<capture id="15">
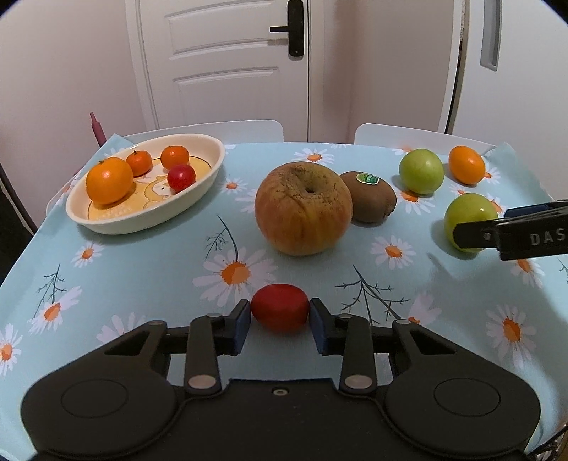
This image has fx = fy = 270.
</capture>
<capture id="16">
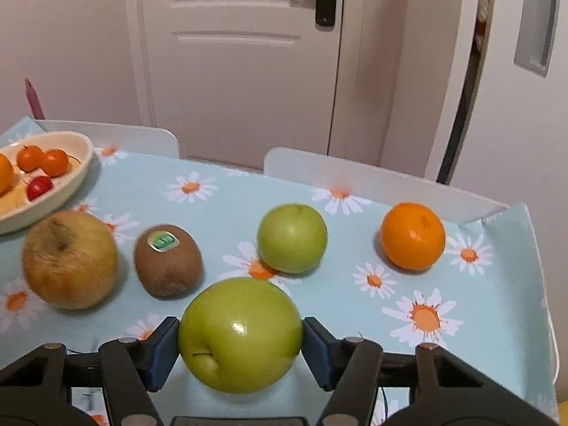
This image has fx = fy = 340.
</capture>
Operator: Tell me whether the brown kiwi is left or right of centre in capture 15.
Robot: right
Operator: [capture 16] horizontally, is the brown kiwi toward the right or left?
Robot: left
